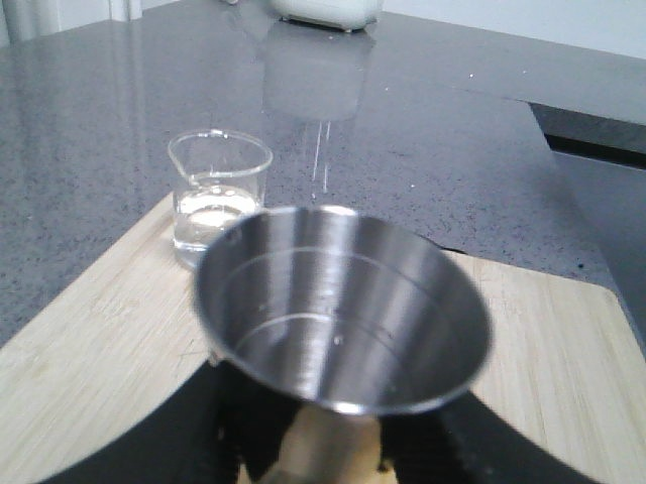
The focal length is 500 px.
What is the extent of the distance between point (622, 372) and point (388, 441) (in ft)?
0.726

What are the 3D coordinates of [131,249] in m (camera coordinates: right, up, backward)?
(-0.101, -0.015, -0.264)

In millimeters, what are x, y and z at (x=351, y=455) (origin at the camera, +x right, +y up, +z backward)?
(4, -35, -75)

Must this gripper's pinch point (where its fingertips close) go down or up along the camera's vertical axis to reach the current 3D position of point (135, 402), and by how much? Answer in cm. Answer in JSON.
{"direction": "down", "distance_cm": 3.4}

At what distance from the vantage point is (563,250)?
36.8cm

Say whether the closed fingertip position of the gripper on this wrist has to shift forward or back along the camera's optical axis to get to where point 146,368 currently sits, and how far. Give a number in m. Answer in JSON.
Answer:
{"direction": "forward", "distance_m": 0.084}

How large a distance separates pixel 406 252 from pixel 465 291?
1.7cm

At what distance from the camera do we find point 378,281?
113 millimetres

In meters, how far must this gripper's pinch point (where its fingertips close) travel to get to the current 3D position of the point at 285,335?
0.011

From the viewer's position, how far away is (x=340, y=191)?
0.393 meters

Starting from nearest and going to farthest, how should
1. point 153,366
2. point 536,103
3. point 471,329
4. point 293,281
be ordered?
point 471,329, point 293,281, point 153,366, point 536,103

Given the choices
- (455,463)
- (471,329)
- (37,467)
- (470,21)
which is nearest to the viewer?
(455,463)

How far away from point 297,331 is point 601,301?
242 mm

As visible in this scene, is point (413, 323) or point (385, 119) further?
point (385, 119)

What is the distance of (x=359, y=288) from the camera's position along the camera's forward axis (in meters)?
0.115

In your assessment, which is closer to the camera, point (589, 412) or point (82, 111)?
point (589, 412)

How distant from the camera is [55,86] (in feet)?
1.611

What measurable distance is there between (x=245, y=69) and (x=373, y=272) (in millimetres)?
578

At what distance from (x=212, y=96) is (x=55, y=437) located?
42.0 centimetres

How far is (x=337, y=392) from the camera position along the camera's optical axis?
118mm

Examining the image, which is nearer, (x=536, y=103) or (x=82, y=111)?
(x=82, y=111)

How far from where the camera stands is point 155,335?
0.216 m

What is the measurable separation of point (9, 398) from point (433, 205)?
11.96 inches

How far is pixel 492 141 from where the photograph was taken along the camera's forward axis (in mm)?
543

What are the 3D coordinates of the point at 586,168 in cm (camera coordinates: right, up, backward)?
(39.1, 7.9, -74.6)

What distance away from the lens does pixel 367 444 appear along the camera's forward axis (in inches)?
2.91

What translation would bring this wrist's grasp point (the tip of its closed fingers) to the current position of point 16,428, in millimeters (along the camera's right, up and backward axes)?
(-105, -38, -55)
